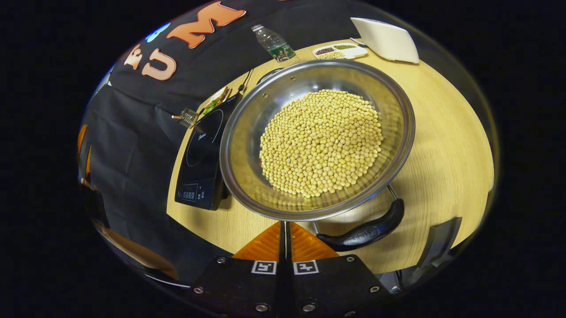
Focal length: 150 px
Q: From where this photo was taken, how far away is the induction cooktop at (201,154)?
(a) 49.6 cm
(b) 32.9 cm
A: (b)
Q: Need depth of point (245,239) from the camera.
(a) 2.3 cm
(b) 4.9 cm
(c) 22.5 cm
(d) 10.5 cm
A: (c)
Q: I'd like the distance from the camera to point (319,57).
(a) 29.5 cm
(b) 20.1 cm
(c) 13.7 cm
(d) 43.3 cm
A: (a)
